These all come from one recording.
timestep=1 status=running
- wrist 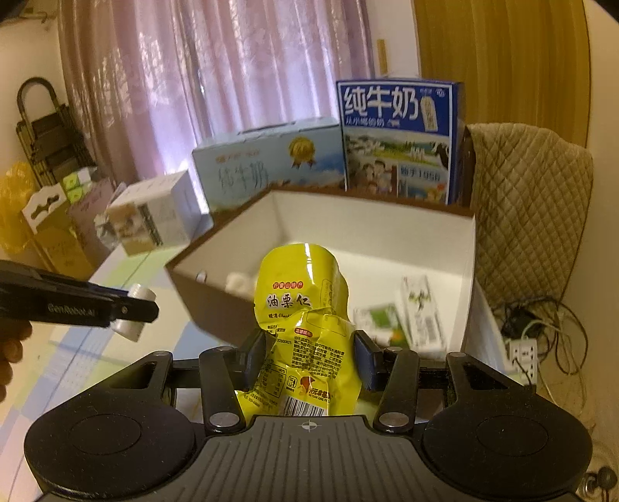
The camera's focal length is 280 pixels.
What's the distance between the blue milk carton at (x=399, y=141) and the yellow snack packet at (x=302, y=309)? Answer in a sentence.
The distance separating the blue milk carton at (x=399, y=141) and the yellow snack packet at (x=302, y=309) is roughly 43.4 cm.

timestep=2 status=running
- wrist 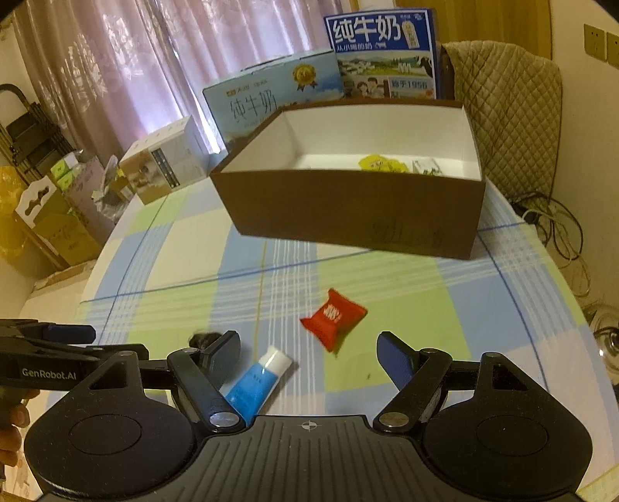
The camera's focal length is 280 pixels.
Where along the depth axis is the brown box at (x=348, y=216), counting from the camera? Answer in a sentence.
The brown box at (x=348, y=216) appears at a camera distance of 33.4 cm.

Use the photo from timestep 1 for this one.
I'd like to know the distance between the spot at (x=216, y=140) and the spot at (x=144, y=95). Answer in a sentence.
The vector from the spot at (x=216, y=140) to the spot at (x=144, y=95) has a length of 118.9 cm.

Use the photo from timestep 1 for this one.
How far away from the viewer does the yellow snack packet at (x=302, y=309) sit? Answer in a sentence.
The yellow snack packet at (x=302, y=309) is at a depth of 12.7 cm.

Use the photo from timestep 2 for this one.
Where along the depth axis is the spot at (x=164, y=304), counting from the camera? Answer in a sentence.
The camera sees the spot at (x=164, y=304) at a depth of 38.9 cm.

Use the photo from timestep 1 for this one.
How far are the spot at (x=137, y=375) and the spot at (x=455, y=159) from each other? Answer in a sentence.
The actual distance between the spot at (x=137, y=375) and the spot at (x=455, y=159) is close to 50.2 cm.

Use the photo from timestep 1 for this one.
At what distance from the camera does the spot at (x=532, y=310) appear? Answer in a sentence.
The distance between the lens and the spot at (x=532, y=310) is 65.8 cm.

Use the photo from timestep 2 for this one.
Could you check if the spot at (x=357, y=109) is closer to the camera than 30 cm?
No.

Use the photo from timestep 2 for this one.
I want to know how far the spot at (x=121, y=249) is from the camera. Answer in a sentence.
The estimated depth of the spot at (x=121, y=249) from the camera is 51.9 cm.

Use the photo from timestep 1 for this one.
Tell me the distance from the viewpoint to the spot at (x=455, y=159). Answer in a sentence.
The camera is separated from the spot at (x=455, y=159) by 41.6 cm.

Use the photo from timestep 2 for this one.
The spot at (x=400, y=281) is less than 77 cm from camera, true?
Yes.

